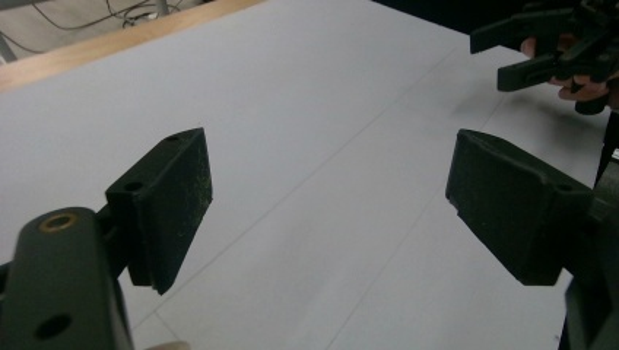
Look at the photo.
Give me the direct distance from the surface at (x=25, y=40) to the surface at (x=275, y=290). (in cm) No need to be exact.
239 cm
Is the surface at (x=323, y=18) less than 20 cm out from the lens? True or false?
false
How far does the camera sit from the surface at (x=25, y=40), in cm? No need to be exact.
178 cm
